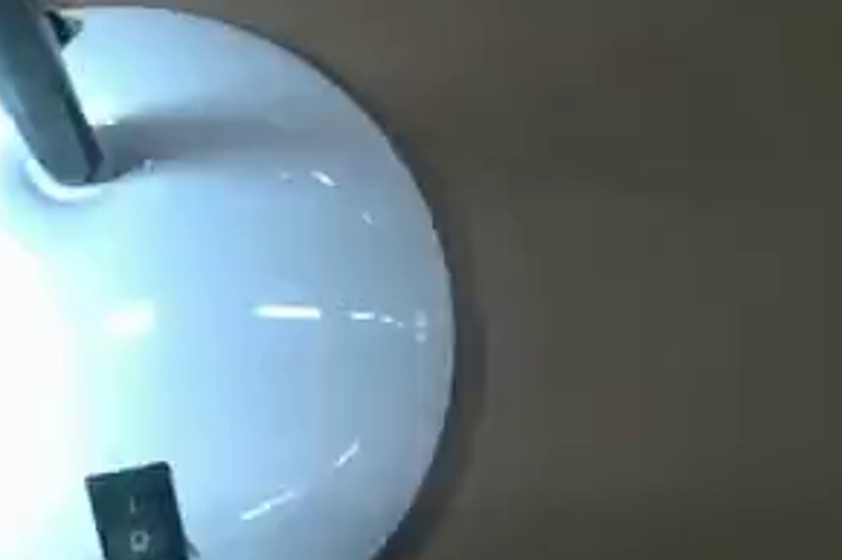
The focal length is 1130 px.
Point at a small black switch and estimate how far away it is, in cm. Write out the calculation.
Pixel: (135, 520)
Edge pixels: (96, 530), (177, 510)
Apparent size = √((177 - 96)² + (530 - 510)²) = 83 px
Physical size ≈ 1.6 cm
Depth = focal length × physical size / apparent size = 1130 × 1.6 / 83 = 21.8 cm
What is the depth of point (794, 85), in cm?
25.0
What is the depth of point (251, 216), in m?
0.234
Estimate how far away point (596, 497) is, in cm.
23.8
